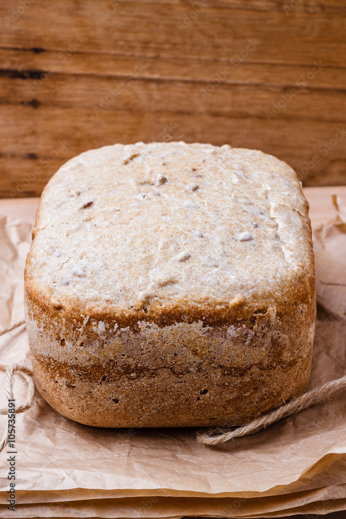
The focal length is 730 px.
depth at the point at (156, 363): 0.353 m
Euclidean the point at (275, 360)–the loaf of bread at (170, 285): 0.065 m
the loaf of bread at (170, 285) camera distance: 0.352 m
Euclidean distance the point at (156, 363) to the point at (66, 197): 0.116 m
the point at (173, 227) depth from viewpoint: 0.376 m
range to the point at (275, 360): 0.363 m
